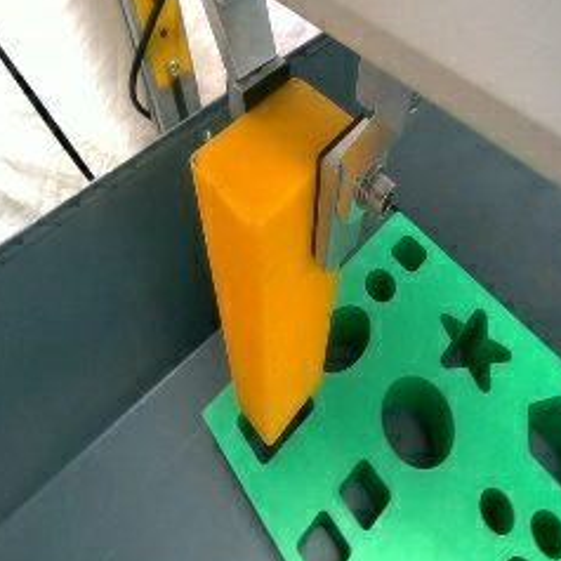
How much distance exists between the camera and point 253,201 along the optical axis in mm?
113

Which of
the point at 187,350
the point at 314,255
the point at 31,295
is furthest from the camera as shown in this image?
the point at 187,350

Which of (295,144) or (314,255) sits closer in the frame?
(295,144)

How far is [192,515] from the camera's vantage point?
29.4 cm

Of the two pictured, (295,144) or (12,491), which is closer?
(295,144)

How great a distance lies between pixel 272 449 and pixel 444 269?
0.621 feet

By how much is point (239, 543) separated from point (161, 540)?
6.2 cm

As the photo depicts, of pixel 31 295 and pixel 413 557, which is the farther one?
pixel 31 295

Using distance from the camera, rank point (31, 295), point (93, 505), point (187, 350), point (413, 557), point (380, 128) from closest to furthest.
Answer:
point (380, 128)
point (413, 557)
point (31, 295)
point (93, 505)
point (187, 350)

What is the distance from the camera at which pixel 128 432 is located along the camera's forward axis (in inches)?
12.81

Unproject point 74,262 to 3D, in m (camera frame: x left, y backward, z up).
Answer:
(0.149, -0.263, 0.010)

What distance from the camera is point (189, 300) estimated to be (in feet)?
1.10

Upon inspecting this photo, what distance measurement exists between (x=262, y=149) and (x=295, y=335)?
7.7 centimetres

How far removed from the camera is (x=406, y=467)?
25.5cm

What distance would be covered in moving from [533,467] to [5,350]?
0.37m

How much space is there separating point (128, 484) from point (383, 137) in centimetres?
30.0

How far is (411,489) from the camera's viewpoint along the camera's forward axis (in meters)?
0.25

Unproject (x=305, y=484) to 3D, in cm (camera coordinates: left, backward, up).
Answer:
(-1.7, -25.4, -10.6)

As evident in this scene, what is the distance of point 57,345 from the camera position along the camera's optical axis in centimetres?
27.6

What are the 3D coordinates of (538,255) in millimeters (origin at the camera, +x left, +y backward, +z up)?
(-236, -333, 17)

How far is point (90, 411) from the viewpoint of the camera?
31.1cm

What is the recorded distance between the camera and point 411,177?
404mm

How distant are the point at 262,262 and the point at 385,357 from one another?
0.651ft
